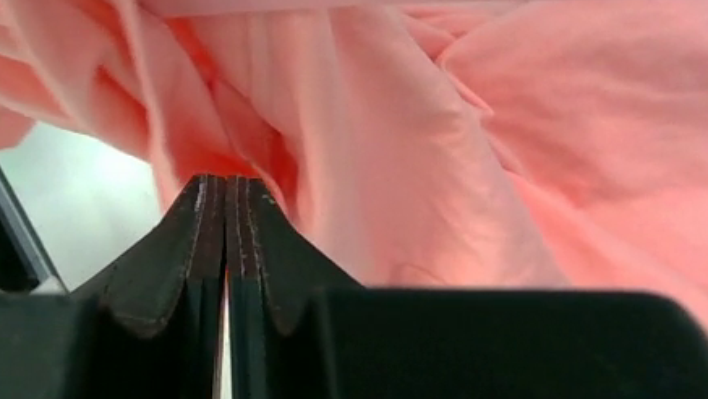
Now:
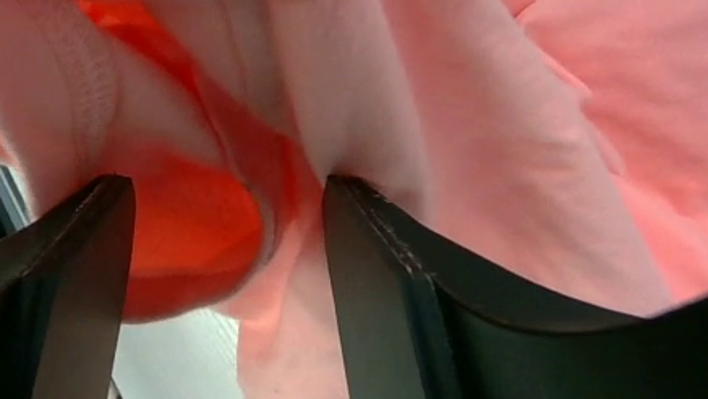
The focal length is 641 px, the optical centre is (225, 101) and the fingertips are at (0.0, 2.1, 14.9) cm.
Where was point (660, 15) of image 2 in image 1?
[542, 49]
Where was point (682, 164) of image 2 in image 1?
[572, 166]
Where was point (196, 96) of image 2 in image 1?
[214, 97]
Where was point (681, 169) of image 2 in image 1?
[571, 170]
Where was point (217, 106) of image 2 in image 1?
[228, 104]
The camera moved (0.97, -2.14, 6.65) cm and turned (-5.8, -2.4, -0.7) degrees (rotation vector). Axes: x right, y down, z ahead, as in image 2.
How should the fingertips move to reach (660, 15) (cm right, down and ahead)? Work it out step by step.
Match in image 1: (542, 49)
Lens distortion: small
With the camera's turn undone = (542, 49) rotated by (5.8, 2.4, 0.7) degrees = (582, -15)
Parallax in x = 582 - 660 = -78 px
Pixels from centre = 582 - 225 = 357 px
Depth = (focal length * move right - pixels from centre * move ahead) / parallax = (641 * 0.97 - 357 * 6.65) / (-78) = (621.77 - 2374.05) / (-78) = -1752.28 / (-78) = 22.5 cm
Right of the camera ~ 15.5 cm
Down from the camera ~ -3.0 cm
Offset = (right, down, depth) - fingertips = (15.5, -3.0, 22.5) - (0.0, 2.1, 14.9) = (15.5, -5.1, 7.6) cm
Between the fingers? no
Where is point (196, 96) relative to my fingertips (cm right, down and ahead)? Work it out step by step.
Match in image 1: (214, 97)
Lens distortion: small
With the camera's turn undone = (214, 97) rotated by (5.8, 2.4, 0.7) degrees = (241, 32)
Parallax in y = 32 - 96 = -64 px
Pixels from centre = 32 - 101 = -69 px
Depth = (focal length * move down - pixels from centre * move ahead) / parallax = (641 * (-2.14) - (-69) * 6.65) / (-64) = (-1371.74 - (-458.85)) / (-64) = -912.89 / (-64) = 14.3 cm
Right of the camera = (x - centre x) * depth / focal length = (196 - 225) * 14.3 / 641 = -0.6 cm
Down from the camera = (y - centre y) * depth / focal length = (96 - 101) * 14.3 / 641 = -0.1 cm
Offset = (right, down, depth) - fingertips = (-0.6, -0.1, 14.3) - (0.0, 2.1, 14.9) = (-0.6, -2.2, -0.6) cm
Between the fingers? no
